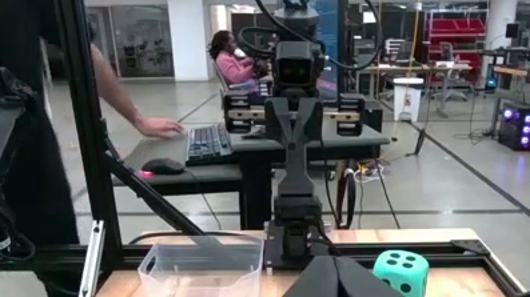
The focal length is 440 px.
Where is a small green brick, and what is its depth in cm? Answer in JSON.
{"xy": [402, 267], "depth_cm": 62.1}
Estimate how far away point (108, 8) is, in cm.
500.8
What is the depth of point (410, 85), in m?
5.338
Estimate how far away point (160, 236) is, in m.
0.952
